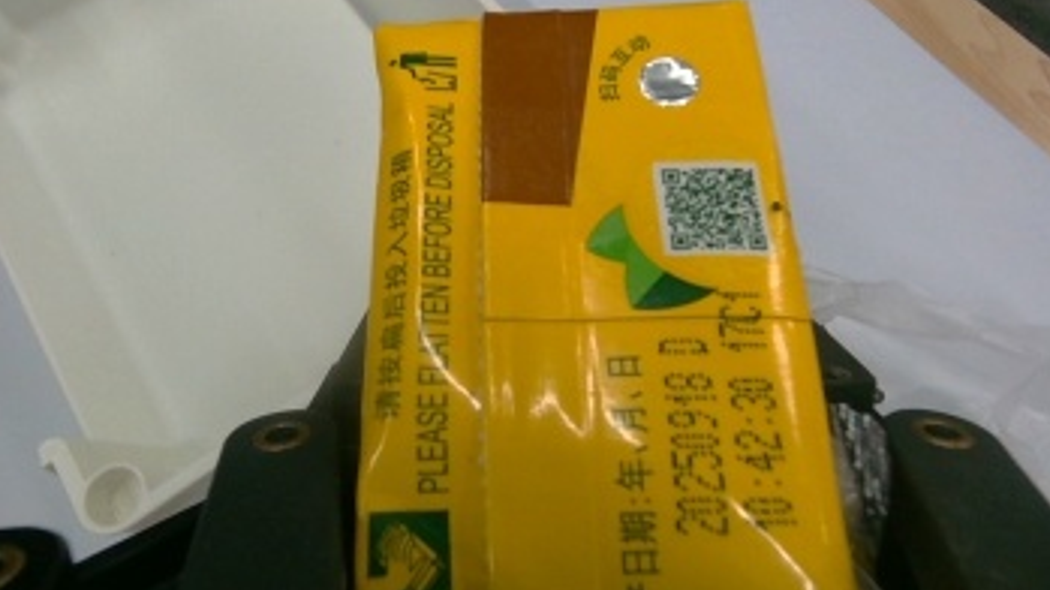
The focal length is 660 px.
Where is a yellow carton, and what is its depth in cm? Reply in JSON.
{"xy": [603, 522], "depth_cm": 6.4}
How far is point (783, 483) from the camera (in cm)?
6.5
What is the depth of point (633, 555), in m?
0.063
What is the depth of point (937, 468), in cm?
6.9
